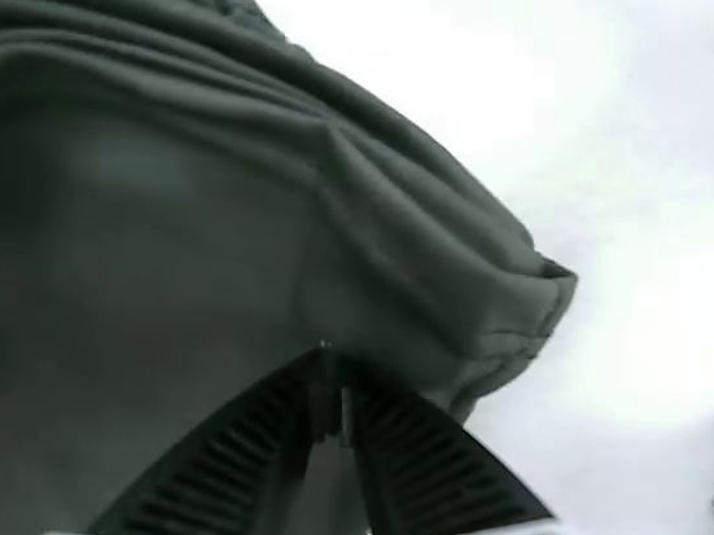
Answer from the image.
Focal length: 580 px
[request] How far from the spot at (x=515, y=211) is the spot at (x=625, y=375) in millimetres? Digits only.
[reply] 65
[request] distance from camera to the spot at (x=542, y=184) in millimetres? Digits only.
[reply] 151
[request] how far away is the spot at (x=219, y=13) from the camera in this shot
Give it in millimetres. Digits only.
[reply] 133
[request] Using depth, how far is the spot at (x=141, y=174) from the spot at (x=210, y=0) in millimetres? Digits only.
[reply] 44
